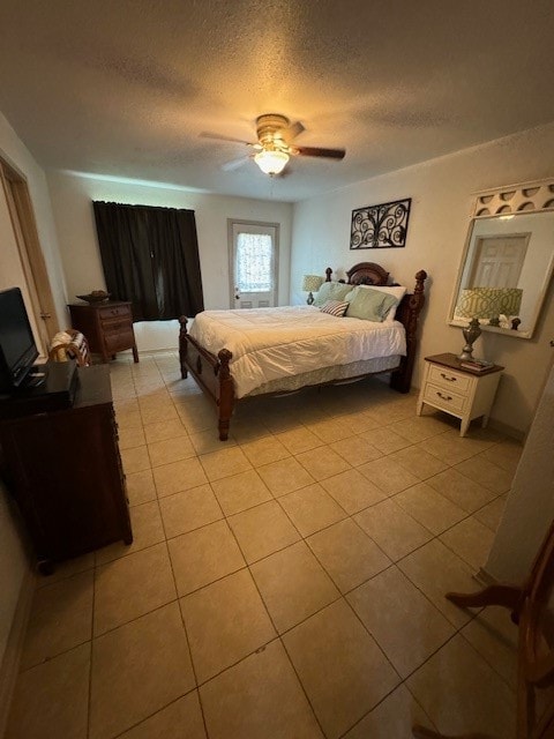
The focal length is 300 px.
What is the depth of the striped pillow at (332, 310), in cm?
361.3
